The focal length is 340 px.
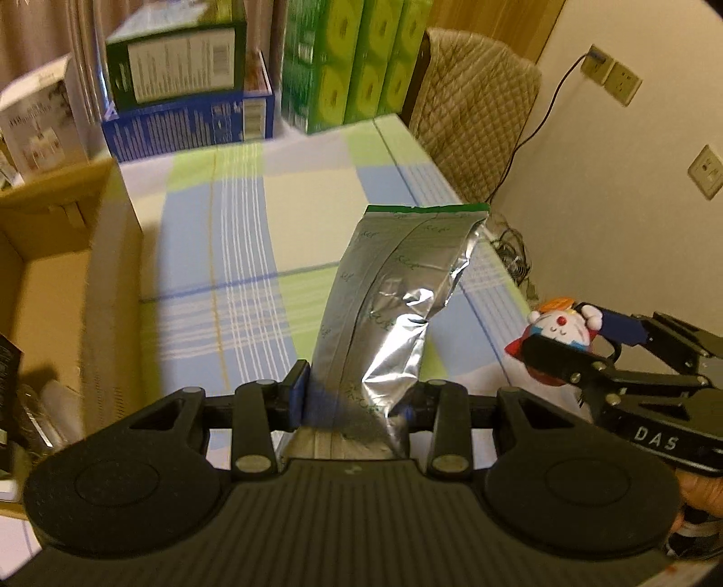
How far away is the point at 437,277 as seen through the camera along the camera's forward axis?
0.121 m

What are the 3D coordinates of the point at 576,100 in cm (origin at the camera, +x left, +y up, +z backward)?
(-58.7, 48.7, -63.9)

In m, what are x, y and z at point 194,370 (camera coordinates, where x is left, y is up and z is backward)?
(0.158, -0.084, -0.304)

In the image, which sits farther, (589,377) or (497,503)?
(589,377)

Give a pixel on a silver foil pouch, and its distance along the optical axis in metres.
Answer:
(398, 294), 0.119 metres

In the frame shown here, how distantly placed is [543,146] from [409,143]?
0.509 metres

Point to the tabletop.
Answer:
[217,270]

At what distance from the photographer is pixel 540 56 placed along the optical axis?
0.680 m

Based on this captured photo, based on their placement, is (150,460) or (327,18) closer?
(150,460)

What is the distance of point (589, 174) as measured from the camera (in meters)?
0.684

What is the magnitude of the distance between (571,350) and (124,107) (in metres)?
0.573

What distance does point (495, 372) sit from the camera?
1.184 ft

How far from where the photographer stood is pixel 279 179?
18.43 inches

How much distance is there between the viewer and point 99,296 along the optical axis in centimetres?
21.1

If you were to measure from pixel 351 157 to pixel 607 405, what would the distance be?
0.511 metres

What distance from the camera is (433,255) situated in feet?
0.423

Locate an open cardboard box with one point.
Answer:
(59, 252)

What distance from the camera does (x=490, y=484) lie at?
53 mm

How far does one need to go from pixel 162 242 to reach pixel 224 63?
10.37 inches

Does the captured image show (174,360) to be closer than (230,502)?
No
